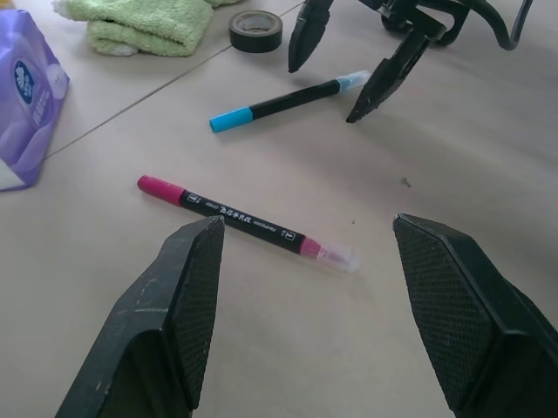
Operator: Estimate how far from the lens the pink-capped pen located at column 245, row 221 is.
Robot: 0.195 metres
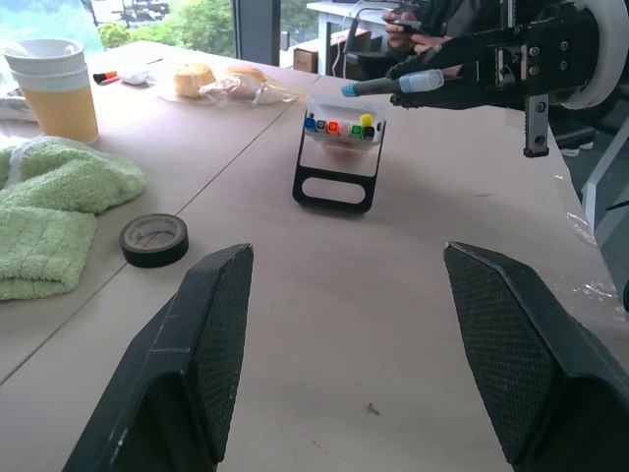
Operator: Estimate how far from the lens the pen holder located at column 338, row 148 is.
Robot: 0.360 metres
